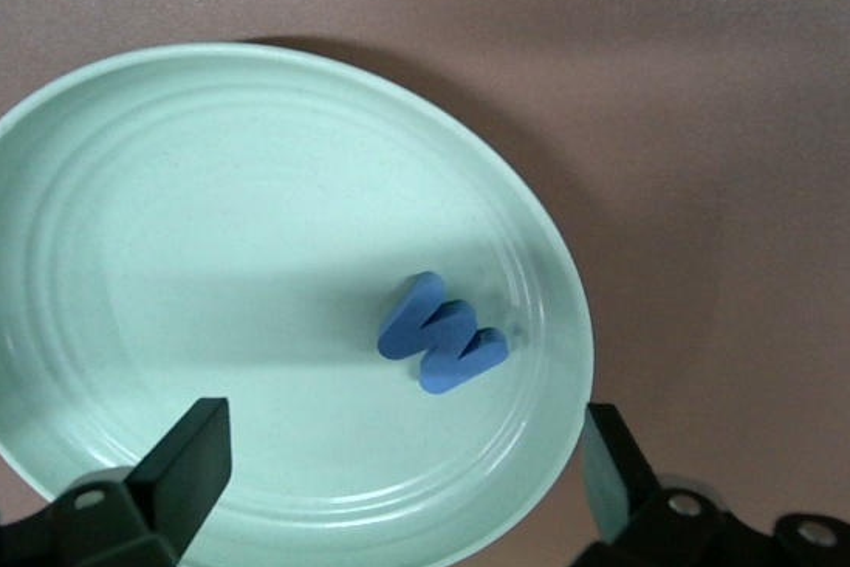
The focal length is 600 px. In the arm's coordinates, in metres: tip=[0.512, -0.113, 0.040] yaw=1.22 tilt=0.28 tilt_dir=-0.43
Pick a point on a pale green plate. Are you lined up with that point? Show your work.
Pale green plate: at (191, 222)
Spot straight below the gripper: (416, 356)
Offset right in the image: about -0.071 m
Offset up in the image: about 0.045 m
Image right, in the arm's axes = (cos(yaw), sin(yaw)) = (cos(1.22), sin(1.22)) = (0.344, 0.939)
Image up, in the arm's axes = (-sin(yaw), cos(yaw)) = (-0.939, 0.344)
Move = offset right * image right + offset up * image up = -0.071 * (0.344, 0.939) + 0.045 * (-0.939, 0.344) = (-0.067, -0.051) m
Goal = tip + move = (0.512, -0.113) + (-0.067, -0.051) = (0.445, -0.164) m
Distance to move = sqrt((-0.067)^2 + (-0.051)^2) = 0.084 m
Lined up (within 0.02 m)? 0.084 >= 0.02, so no
